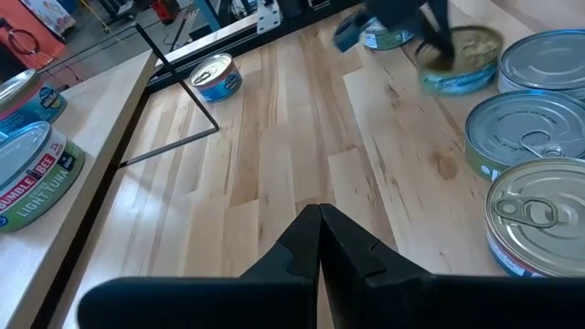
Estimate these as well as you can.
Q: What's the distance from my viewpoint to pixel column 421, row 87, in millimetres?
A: 353 millimetres
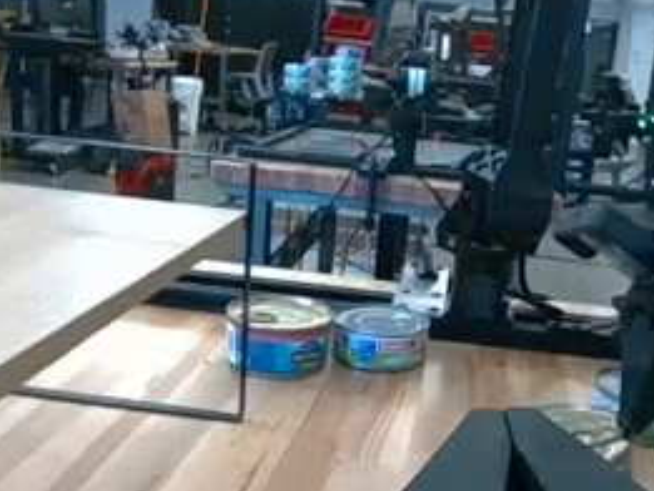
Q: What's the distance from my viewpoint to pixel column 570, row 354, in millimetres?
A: 739 millimetres
